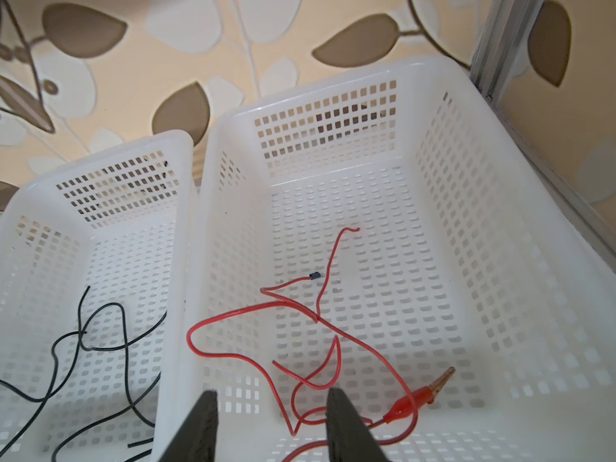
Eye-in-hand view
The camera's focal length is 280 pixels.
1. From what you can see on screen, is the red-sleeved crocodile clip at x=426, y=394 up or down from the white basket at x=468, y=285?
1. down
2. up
1
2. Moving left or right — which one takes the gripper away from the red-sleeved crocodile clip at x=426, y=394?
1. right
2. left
2
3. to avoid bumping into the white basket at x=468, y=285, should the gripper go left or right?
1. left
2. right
1
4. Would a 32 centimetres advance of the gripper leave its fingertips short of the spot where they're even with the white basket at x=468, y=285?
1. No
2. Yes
1
